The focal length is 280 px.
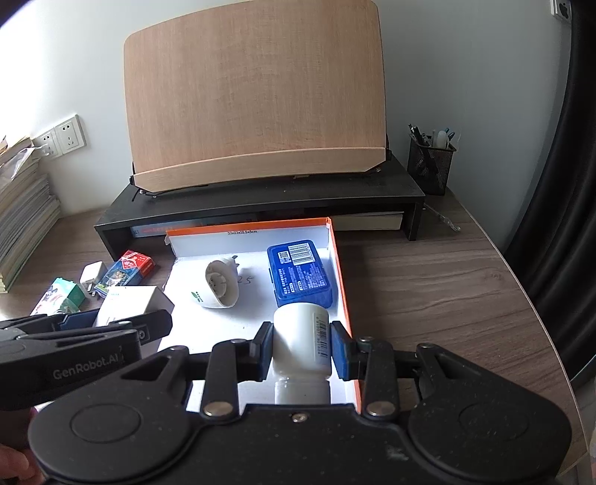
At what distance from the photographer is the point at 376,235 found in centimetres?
39.8

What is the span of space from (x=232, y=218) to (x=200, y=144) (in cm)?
12.4

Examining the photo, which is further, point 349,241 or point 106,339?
point 349,241

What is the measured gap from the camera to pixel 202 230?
1.178ft

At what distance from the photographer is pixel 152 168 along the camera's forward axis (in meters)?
0.373

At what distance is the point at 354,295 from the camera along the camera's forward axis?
1.056 feet

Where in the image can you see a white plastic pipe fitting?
[302,335]

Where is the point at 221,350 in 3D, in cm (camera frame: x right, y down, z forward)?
(-2.7, 3.1, 9.1)

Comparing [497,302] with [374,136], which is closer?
[497,302]

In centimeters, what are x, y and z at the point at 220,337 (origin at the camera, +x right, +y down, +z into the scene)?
(-8.6, 8.2, 28.7)

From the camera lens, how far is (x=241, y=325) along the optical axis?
296 mm

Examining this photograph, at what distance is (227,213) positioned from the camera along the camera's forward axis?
0.348 m

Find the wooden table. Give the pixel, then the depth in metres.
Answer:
(428, 284), 0.325 metres

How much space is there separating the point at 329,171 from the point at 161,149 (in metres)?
0.255

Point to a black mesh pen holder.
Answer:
[430,162]

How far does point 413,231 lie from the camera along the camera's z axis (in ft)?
1.230

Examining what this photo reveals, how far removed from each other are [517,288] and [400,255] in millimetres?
186

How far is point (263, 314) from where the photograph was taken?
30.6 cm

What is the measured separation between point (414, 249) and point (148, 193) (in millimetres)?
410

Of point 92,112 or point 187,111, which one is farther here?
point 92,112
